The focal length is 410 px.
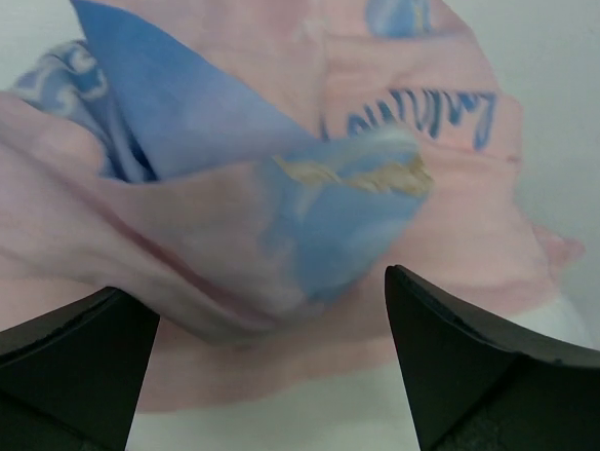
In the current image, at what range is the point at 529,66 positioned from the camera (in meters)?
0.427

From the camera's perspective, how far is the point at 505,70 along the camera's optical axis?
1.371 feet

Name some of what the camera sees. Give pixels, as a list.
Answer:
- pillowcase (221, 232)

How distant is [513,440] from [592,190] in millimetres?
504

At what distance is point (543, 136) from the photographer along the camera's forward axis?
439mm

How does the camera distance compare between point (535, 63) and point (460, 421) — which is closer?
point (460, 421)

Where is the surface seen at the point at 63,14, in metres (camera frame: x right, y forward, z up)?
(-0.181, 0.300, 0.161)

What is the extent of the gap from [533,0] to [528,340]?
1.548ft

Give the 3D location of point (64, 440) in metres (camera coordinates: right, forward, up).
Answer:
(-0.050, 0.083, -0.045)

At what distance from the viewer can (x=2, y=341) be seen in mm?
78

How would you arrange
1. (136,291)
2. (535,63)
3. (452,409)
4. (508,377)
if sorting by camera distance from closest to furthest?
(508,377)
(452,409)
(136,291)
(535,63)

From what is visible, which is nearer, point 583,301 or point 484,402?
point 484,402

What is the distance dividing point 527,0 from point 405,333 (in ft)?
1.462

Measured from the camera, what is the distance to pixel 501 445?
7.2 centimetres

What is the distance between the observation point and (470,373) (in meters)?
0.081

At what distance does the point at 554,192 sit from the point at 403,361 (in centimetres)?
41.4

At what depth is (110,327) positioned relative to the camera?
104 millimetres

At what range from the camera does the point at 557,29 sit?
434 mm
